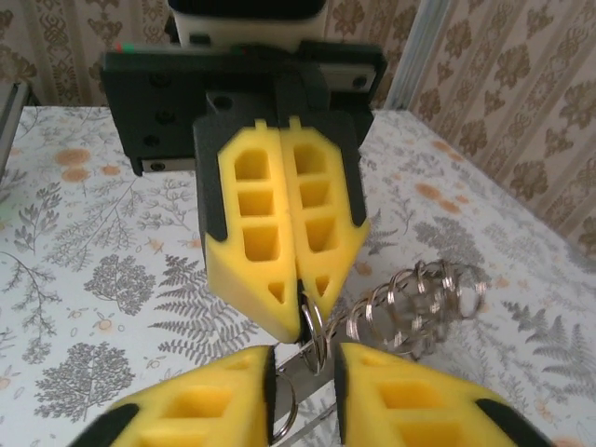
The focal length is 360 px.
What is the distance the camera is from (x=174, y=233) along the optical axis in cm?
39.3

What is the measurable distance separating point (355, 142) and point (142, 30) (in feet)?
2.010

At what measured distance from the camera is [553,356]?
366 millimetres

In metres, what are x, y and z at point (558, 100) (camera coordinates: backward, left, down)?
(-0.558, -0.400, -0.191)

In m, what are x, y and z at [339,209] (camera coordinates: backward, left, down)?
(-0.114, -0.012, -0.004)

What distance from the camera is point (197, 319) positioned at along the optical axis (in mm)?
320

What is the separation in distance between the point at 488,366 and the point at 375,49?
320mm

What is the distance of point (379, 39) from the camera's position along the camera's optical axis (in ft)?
2.473

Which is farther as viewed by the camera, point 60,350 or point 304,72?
point 60,350

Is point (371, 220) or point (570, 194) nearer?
point (371, 220)

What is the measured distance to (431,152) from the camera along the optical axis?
26.27 inches

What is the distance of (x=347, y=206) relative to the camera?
0.379ft

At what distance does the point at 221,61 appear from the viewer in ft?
0.393

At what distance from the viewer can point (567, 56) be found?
0.541m

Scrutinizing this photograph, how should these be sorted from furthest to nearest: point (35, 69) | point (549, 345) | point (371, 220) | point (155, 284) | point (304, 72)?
point (35, 69), point (371, 220), point (549, 345), point (155, 284), point (304, 72)

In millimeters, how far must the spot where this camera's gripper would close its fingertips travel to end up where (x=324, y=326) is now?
15

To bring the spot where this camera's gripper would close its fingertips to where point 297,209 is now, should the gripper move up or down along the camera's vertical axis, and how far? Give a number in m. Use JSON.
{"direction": "up", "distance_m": 0.040}

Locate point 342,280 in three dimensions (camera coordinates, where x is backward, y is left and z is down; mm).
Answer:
(-111, -13, 17)

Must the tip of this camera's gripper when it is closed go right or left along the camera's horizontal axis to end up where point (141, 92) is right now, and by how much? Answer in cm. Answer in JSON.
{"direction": "left", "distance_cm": 5.2}

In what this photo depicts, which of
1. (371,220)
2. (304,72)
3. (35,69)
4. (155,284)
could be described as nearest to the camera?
(304,72)

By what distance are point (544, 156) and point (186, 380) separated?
67.9cm

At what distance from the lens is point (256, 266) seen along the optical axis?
103mm

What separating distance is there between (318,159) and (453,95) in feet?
2.395

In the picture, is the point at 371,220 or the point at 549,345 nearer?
the point at 549,345

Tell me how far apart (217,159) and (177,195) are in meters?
0.356

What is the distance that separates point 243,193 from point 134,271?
0.284 m

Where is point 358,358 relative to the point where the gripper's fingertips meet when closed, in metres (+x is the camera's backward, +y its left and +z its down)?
(0.013, -0.012, -0.006)
